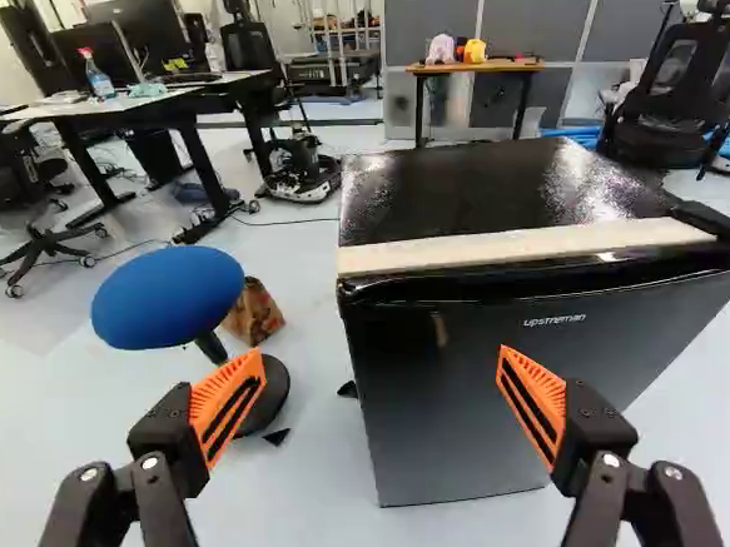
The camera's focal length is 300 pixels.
est. distance the fridge at 492,184 to the spot at 103,406 (feet): 4.7
3D distance between the spot at 294,78 and the spot at 700,89 (feet): 16.2
depth separation the fridge at 492,184 to the stool at 167,296 (feet): 0.6
estimated depth of the spot at 154,209 (feet): 8.1
viewer distance to the spot at 103,406 (feet): 3.5
depth at the spot at 441,63 (feet): 7.7
depth reading for the spot at 294,78 (feet): 15.8
